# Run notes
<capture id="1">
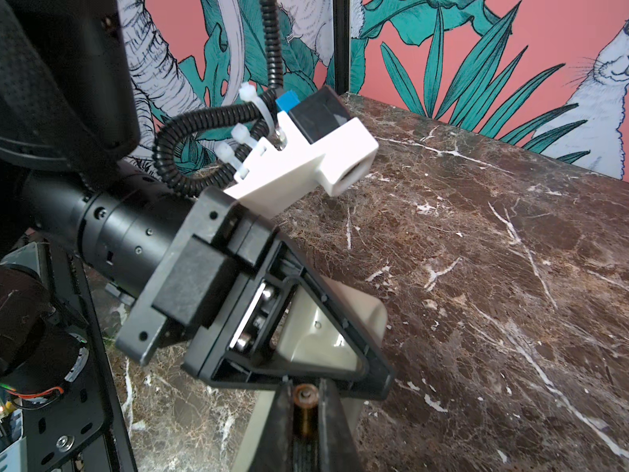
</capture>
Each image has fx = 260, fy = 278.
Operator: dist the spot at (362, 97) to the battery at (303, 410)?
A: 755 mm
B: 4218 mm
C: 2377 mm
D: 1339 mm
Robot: A
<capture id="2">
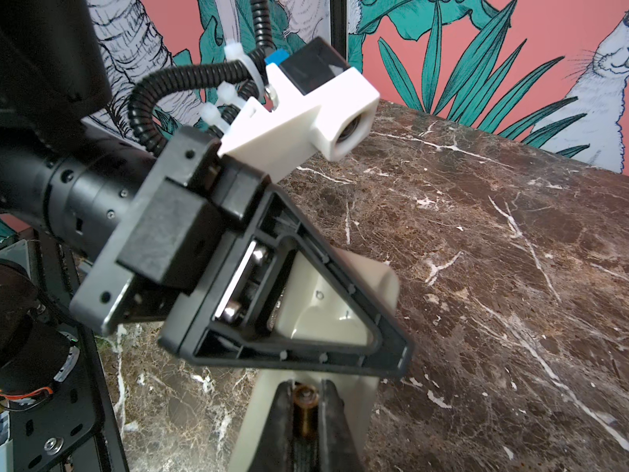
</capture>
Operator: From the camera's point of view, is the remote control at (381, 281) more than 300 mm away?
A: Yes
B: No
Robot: B
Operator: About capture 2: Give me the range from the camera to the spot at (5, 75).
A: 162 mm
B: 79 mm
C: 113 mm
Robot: B
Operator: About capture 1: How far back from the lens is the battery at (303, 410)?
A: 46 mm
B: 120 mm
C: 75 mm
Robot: C
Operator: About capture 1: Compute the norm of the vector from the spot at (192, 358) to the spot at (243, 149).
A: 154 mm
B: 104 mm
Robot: B
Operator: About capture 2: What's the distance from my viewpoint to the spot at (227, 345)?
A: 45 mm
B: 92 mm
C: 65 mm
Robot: B
